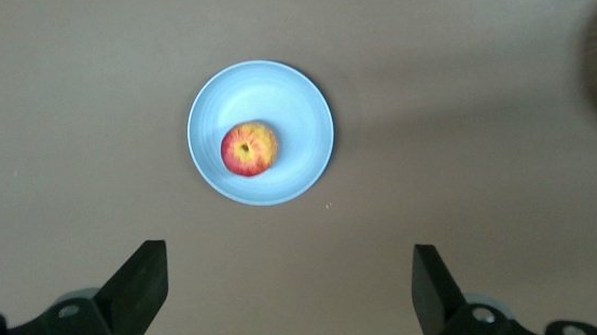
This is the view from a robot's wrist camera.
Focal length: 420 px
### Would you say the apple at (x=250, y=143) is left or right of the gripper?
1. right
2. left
2. left

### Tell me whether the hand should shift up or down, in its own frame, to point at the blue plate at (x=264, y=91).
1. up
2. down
1. up

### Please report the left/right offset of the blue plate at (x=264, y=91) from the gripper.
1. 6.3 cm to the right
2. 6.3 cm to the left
2. 6.3 cm to the left

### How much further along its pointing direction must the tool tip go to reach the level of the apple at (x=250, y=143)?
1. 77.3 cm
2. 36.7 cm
2. 36.7 cm

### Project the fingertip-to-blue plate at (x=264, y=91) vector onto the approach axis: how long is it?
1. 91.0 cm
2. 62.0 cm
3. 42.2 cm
3. 42.2 cm

